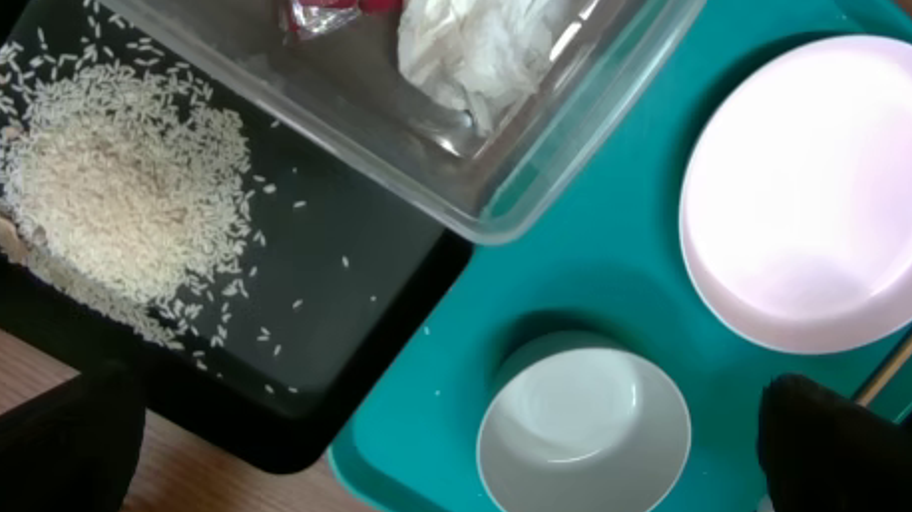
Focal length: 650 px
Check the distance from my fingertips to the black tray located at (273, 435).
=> 13.1 inches.
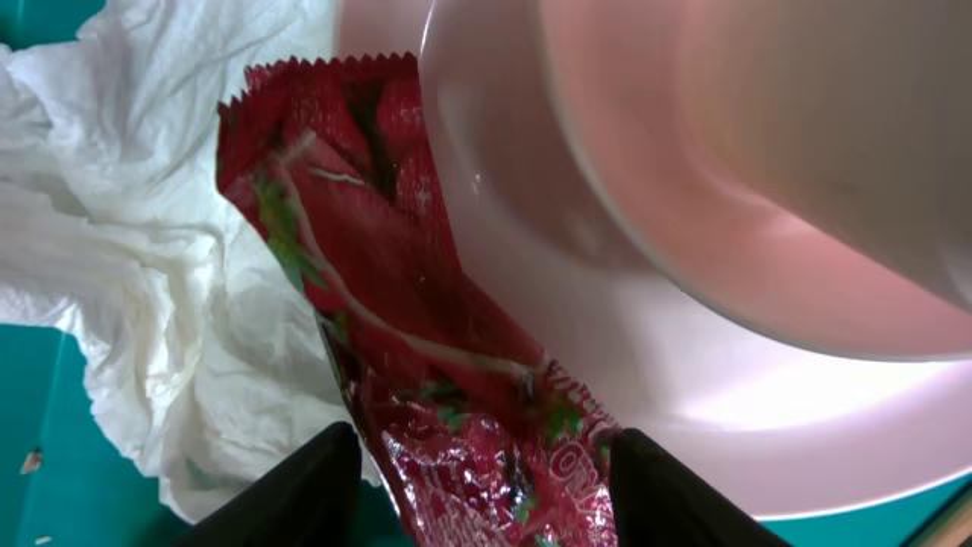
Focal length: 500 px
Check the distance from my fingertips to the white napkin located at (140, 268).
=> 3.3 inches.
